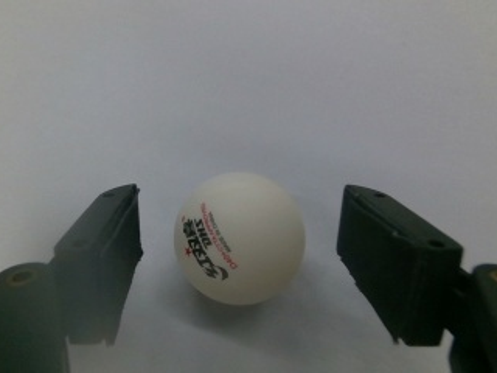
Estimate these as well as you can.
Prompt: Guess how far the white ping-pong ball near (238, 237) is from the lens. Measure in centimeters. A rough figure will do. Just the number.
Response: 9

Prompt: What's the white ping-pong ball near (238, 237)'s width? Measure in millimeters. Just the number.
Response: 38

